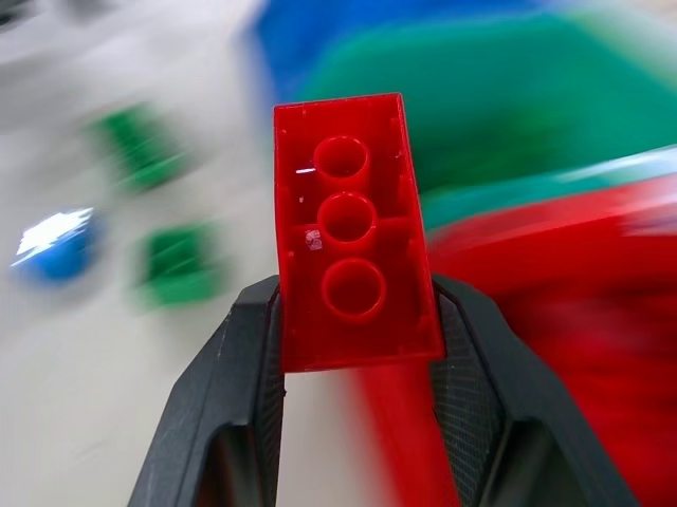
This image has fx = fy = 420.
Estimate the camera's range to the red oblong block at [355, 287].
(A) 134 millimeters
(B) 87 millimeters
B

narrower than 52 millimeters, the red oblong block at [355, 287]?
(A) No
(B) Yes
B

